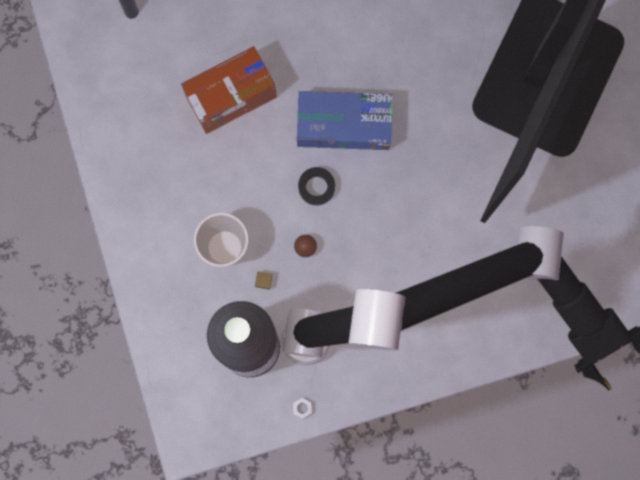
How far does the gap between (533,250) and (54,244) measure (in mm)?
1402

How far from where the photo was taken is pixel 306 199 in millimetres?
1870

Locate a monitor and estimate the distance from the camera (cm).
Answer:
[525,81], 190.7 cm

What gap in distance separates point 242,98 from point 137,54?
0.655 ft

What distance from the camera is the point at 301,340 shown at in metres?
1.66

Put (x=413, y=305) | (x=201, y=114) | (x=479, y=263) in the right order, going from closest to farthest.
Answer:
1. (x=413, y=305)
2. (x=479, y=263)
3. (x=201, y=114)

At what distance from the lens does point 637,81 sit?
1.92 metres

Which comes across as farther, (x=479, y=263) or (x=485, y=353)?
(x=485, y=353)

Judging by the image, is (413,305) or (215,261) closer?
(413,305)

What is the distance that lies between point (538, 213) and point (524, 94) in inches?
7.10

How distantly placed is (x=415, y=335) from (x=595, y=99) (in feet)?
1.46

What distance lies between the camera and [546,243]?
1.55m

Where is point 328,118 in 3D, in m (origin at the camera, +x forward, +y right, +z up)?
(1.857, 0.012, 0.178)

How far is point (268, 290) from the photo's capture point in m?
1.87

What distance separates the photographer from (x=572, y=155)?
6.234 feet

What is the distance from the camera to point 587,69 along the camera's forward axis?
1.91 m

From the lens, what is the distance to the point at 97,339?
8.697 ft

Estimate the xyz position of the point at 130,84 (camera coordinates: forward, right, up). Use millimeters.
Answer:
(1915, -286, 234)
